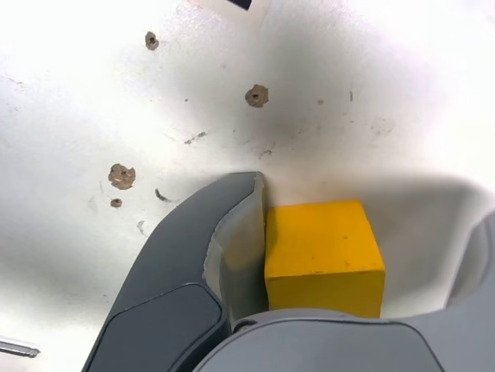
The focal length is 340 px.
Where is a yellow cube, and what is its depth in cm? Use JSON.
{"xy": [323, 245], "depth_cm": 11.9}
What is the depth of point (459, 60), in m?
0.109
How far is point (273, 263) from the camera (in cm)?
11.5
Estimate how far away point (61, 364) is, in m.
0.225
